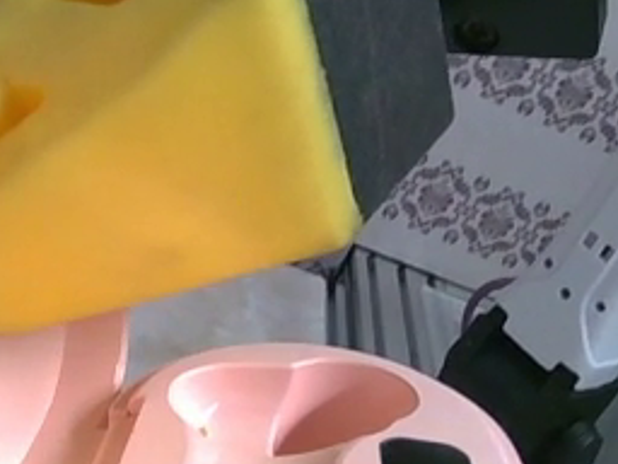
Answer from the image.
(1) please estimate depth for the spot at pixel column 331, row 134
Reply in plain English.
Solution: The spot at pixel column 331, row 134 appears at a camera distance of 8.8 cm.
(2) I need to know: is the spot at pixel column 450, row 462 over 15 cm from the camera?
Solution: No
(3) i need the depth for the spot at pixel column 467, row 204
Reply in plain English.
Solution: Looking through the camera, the spot at pixel column 467, row 204 is about 82.6 cm away.
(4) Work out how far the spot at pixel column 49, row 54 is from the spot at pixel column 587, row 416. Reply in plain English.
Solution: The actual distance between the spot at pixel column 49, row 54 and the spot at pixel column 587, row 416 is close to 46.2 cm.
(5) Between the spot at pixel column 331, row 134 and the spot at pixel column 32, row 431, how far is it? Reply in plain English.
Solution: The straight-line distance between the spot at pixel column 32, row 431 and the spot at pixel column 331, row 134 is 3.8 cm.
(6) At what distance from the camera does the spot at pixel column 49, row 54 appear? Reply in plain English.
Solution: The spot at pixel column 49, row 54 appears at a camera distance of 7.6 cm.
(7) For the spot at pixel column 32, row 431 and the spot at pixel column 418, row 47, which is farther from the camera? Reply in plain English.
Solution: Of the two, the spot at pixel column 32, row 431 and the spot at pixel column 418, row 47, the farther is the spot at pixel column 418, row 47.
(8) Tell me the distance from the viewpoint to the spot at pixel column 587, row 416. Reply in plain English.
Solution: From the lens, the spot at pixel column 587, row 416 is about 49.4 cm away.
